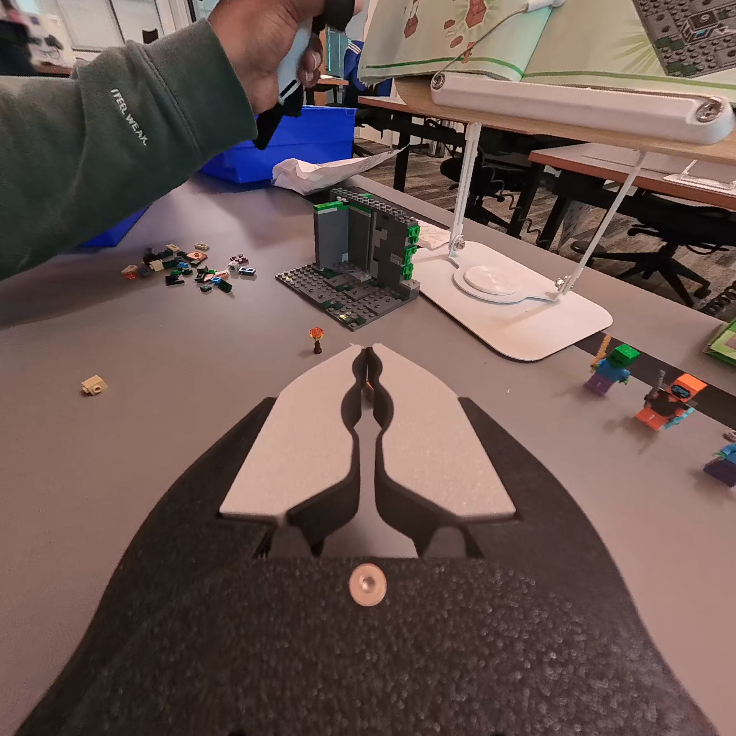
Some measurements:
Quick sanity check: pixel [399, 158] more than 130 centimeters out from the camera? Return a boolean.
true
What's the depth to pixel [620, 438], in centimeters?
The depth is 21.9 centimeters.
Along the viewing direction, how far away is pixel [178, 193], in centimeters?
Somewhere near 52.6 centimeters.
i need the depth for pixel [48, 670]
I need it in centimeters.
It's roughly 11.9 centimeters from the lens.
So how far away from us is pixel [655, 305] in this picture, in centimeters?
Maybe 36.1 centimeters.
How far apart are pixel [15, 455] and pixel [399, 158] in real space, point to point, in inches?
That's roughly 105.3 inches.
